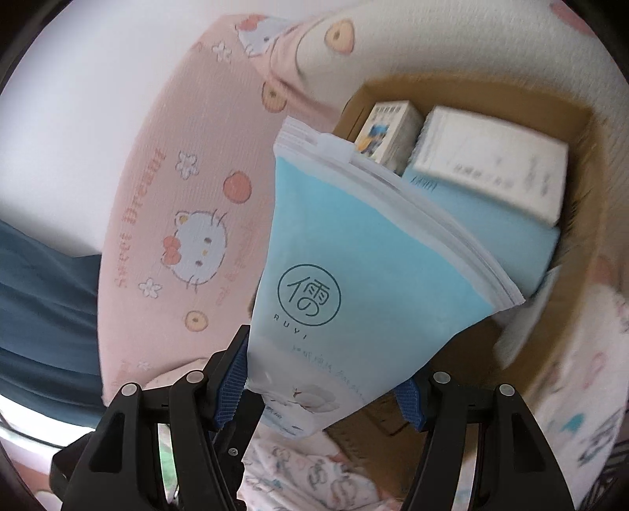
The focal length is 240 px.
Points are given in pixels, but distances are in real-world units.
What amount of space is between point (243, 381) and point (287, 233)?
6.7 cm

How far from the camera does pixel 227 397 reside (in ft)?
0.238

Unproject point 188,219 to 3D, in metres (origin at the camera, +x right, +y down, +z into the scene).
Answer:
(-0.263, -0.092, 0.449)

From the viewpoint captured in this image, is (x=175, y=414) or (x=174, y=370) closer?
(x=175, y=414)

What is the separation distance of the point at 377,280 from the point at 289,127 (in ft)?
0.178

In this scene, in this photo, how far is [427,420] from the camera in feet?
0.188

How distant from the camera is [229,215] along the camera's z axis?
0.494 metres

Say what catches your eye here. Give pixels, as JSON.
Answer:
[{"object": "notebook", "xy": [491, 165]}]

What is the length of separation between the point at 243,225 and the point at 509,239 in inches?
19.24

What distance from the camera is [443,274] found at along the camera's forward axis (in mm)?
63

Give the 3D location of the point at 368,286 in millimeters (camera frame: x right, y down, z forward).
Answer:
(16, 7, 72)

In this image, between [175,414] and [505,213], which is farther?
[505,213]

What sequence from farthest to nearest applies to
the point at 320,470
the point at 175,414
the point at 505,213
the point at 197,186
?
1. the point at 197,186
2. the point at 320,470
3. the point at 505,213
4. the point at 175,414

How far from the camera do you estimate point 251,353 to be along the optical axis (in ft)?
0.319

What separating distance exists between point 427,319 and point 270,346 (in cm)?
6.0

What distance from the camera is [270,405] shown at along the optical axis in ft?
0.355

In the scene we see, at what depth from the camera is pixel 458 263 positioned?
0.060m

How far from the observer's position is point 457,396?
0.201 feet
